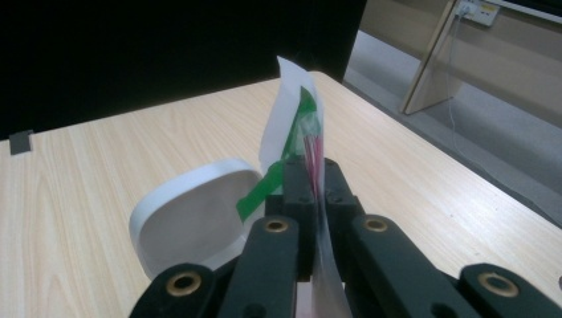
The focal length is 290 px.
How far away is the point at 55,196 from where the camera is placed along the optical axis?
1.088 feet

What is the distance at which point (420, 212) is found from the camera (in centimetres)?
37.1

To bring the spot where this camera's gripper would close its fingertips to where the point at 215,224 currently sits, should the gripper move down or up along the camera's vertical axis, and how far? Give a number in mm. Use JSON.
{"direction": "down", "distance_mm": 31}

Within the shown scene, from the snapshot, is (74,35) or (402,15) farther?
(402,15)

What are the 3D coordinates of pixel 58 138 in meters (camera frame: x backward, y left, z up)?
(-0.403, 0.312, 0.029)

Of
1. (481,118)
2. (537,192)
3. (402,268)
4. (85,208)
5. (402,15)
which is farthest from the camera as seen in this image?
(481,118)

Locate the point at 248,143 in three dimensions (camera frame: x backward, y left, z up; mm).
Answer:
(-433, 48, 22)

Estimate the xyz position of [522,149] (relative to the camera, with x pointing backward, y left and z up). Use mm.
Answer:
(-1595, -1353, 54)

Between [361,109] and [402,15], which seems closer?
[361,109]

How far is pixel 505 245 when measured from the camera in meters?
0.35

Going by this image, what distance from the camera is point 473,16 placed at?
128.3 centimetres

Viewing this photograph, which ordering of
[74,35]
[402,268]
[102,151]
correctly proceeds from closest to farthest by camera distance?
[402,268] → [102,151] → [74,35]

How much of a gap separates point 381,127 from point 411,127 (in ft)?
4.16

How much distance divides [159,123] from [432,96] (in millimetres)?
1733

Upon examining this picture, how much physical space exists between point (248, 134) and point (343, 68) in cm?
101.2

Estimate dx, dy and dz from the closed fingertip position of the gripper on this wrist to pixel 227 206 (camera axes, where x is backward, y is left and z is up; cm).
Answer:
(-4.9, 3.9, -2.0)

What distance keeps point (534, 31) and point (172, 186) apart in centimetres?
158.2

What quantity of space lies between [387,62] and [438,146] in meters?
0.99

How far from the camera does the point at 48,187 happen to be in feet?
1.12

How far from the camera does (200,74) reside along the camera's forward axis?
0.96 m

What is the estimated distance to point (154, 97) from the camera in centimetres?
89.3

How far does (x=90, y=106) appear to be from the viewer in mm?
785

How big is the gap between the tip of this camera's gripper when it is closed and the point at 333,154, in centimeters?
33.4

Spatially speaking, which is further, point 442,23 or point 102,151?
point 442,23

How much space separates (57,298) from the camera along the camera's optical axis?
0.837 ft

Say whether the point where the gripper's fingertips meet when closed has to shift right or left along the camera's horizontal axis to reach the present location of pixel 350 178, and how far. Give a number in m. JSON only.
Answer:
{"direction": "right", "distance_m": 0.089}

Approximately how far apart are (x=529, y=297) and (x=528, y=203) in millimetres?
1651
